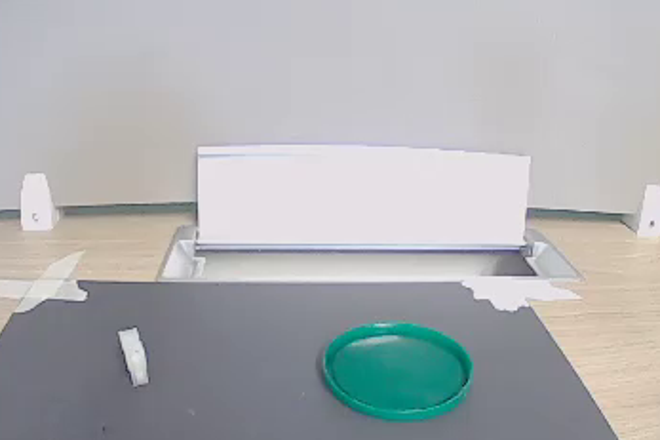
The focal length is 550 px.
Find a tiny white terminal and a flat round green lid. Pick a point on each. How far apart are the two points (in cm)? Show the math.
Tiny white terminal: pixel (134, 355), depth ≈ 26.9 cm
Flat round green lid: pixel (398, 370), depth ≈ 30.7 cm
Difference in the image plane ≈ 14.7 cm
Depth difference = 30.7 - 26.9 = 3.8 cm
Total distance = √(difference in the image plane² + depth difference²) = √(14.7² + 3.8²) = 15.2 cm
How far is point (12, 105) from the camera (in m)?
0.41
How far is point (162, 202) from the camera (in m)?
0.48
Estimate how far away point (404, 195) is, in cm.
48.9
